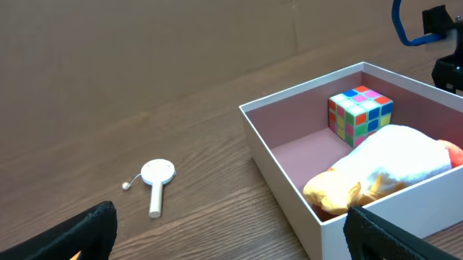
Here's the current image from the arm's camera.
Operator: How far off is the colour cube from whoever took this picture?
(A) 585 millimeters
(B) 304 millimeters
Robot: (B)
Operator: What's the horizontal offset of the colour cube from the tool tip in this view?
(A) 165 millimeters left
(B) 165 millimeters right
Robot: (B)
